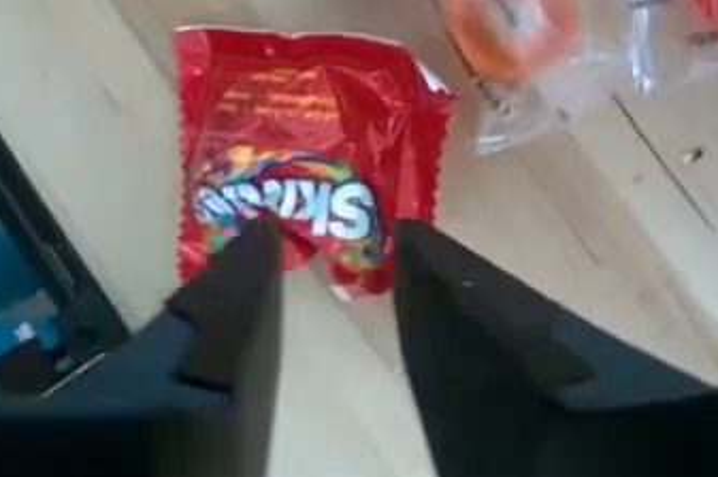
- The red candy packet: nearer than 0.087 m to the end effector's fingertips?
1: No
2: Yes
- 2
